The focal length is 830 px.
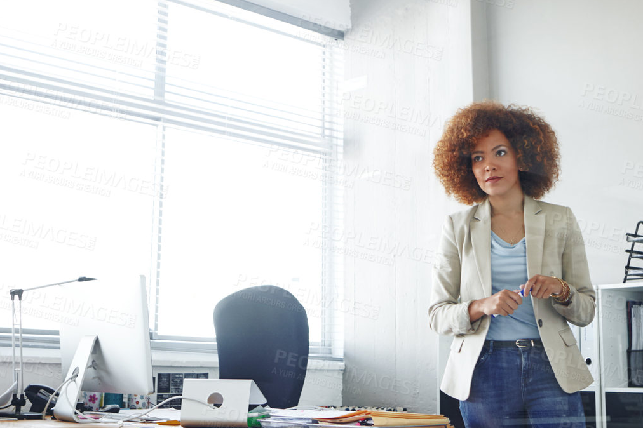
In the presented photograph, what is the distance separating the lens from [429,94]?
14.2 feet

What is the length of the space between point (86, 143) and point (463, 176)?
1.94m

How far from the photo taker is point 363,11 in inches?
189

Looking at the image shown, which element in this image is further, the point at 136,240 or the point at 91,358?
the point at 136,240

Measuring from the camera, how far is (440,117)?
425 centimetres

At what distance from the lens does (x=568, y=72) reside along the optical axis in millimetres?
3823

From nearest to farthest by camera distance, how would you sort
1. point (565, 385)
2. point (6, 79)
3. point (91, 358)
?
1. point (565, 385)
2. point (91, 358)
3. point (6, 79)

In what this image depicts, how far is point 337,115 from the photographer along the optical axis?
16.0 ft

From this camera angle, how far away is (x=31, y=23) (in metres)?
3.68

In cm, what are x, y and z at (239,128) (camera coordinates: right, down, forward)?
(-44, -46, 442)

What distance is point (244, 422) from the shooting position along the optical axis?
2099mm

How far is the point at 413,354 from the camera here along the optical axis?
13.8 ft

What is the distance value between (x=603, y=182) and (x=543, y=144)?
1142mm

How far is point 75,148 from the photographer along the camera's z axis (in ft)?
12.3

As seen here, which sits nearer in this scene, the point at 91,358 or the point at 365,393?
the point at 91,358

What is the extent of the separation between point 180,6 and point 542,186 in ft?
7.98

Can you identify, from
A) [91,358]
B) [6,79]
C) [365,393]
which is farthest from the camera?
[365,393]

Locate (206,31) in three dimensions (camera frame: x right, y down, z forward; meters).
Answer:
(-0.61, -0.97, 4.37)

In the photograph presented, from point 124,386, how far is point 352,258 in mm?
2467

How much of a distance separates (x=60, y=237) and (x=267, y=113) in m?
1.41

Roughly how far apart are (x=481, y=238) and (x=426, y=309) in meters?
1.92

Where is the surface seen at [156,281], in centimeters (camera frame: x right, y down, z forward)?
(-78, 32, 396)

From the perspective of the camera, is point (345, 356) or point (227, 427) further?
point (345, 356)
